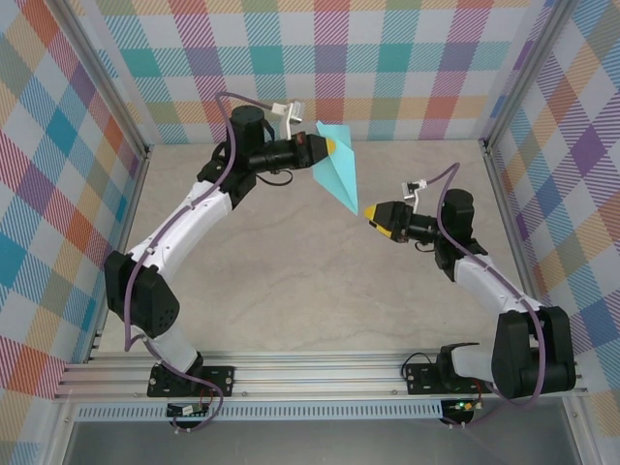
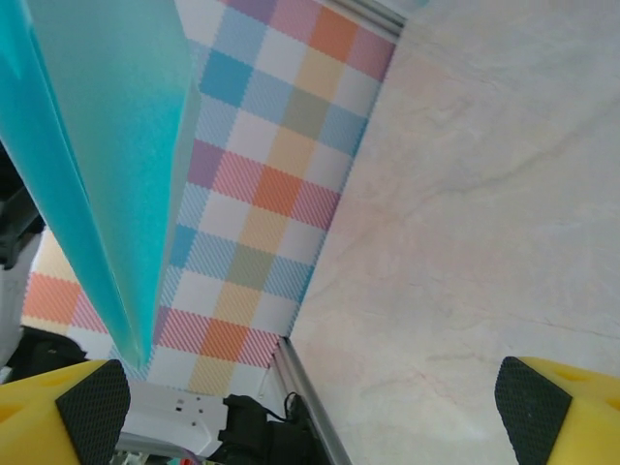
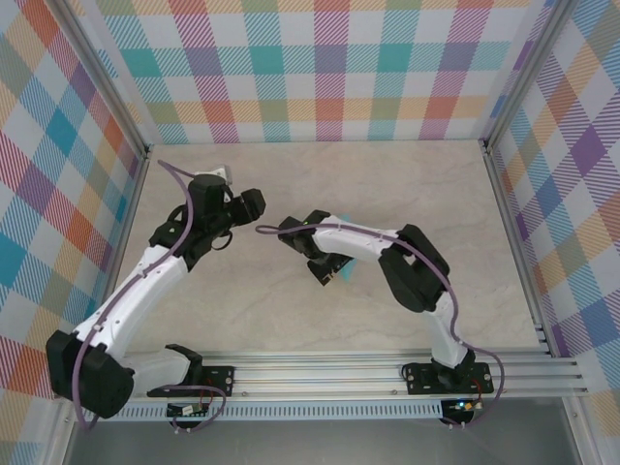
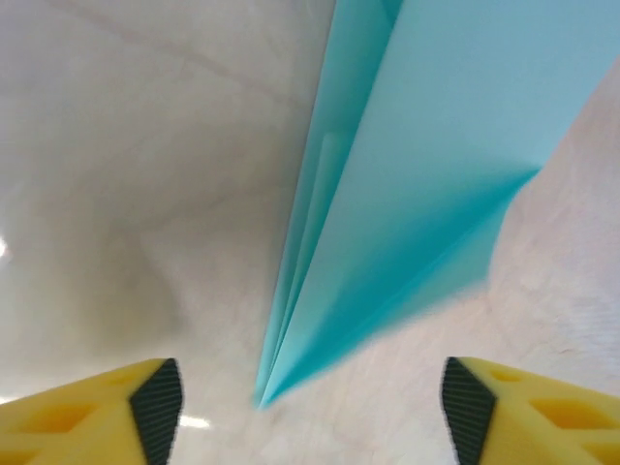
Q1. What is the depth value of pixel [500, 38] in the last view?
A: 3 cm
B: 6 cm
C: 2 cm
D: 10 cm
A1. D

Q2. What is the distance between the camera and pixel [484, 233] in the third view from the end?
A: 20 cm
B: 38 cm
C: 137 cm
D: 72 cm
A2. B

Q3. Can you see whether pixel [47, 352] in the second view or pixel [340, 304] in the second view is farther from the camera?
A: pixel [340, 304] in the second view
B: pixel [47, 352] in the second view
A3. A

